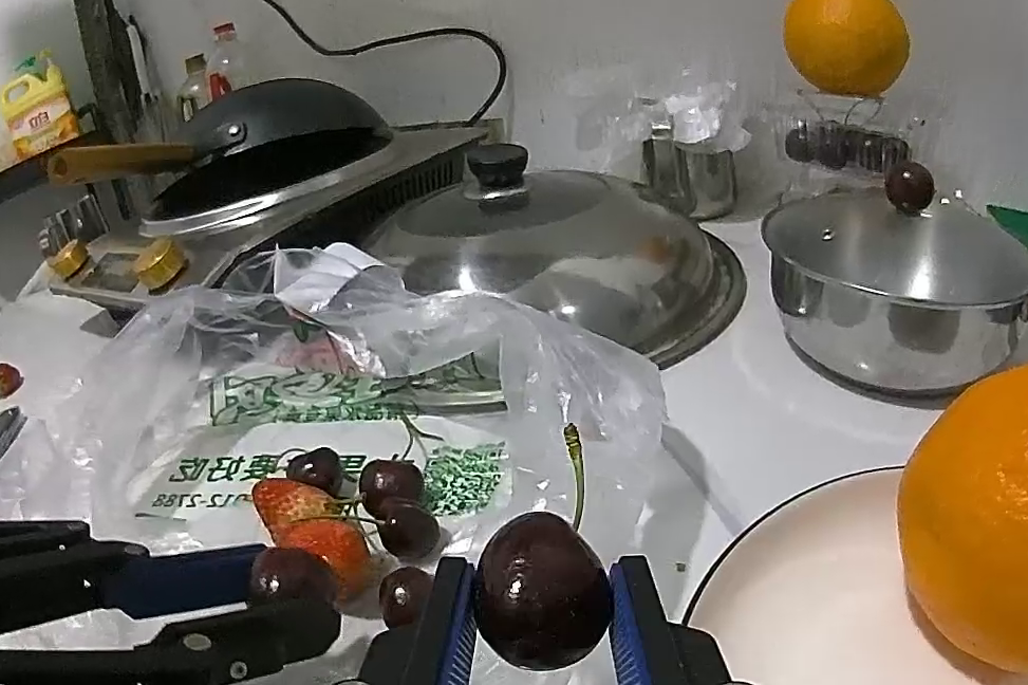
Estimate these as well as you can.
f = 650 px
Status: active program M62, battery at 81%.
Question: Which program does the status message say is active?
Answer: M62

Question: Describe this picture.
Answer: A gripper holds a dark cherry above a cluttered white kitchen counter with a plastic bag, more fruit, a plate, pots and a wok.

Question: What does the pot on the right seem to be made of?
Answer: It seems to be made of shiny metal.

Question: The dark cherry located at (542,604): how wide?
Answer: Just about 2.5 cm.

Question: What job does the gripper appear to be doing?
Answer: picking up fruit

